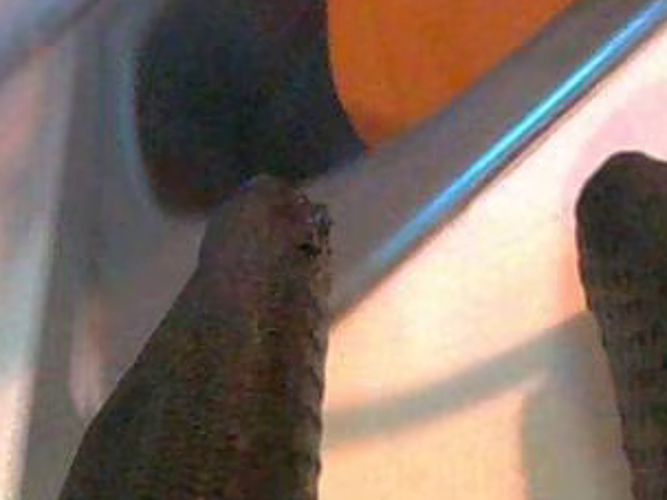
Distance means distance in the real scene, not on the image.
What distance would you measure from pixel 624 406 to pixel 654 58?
0.069 meters

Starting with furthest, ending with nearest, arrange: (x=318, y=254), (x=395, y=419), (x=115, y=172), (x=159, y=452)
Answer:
(x=115, y=172) > (x=395, y=419) > (x=318, y=254) > (x=159, y=452)

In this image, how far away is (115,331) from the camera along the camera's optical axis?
241mm

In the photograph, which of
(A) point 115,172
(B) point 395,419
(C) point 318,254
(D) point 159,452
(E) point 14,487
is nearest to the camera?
(D) point 159,452

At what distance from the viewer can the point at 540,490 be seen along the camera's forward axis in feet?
0.384

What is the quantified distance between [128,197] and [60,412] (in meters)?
0.101

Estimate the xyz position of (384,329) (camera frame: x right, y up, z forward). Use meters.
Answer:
(0.008, -0.013, 0.144)

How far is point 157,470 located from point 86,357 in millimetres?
184

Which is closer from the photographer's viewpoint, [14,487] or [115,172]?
[14,487]

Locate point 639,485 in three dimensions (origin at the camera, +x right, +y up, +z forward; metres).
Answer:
(0.029, -0.022, 0.084)

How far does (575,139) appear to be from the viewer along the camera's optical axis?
139 mm

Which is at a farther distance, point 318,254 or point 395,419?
point 395,419

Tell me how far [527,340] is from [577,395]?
0.012 metres

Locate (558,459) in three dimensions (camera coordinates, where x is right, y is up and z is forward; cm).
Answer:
(3.0, -2.8, 11.7)

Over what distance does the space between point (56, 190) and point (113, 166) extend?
0.038 meters

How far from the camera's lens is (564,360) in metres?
0.123

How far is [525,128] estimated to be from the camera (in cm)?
14.7

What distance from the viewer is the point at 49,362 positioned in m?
0.253

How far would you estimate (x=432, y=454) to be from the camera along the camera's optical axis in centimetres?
12.8

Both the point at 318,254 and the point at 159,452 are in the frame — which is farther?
the point at 318,254

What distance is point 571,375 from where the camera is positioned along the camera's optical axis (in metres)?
0.121

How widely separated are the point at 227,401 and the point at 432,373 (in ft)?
0.233

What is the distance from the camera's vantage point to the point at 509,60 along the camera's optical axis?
160 millimetres
